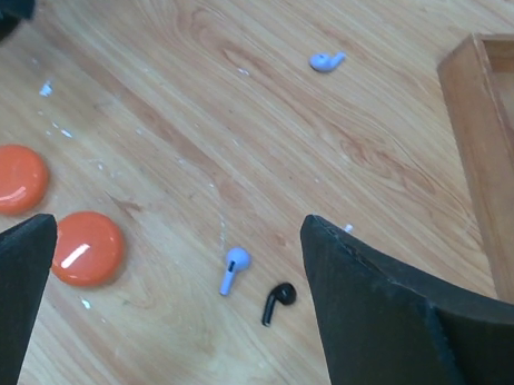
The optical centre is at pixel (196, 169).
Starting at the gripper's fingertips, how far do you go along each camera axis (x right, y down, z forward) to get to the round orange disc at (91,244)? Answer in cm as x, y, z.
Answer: -6.0, 2.8, 12.8
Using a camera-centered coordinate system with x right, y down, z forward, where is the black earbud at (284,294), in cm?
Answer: 5.9, 8.4, 29.0
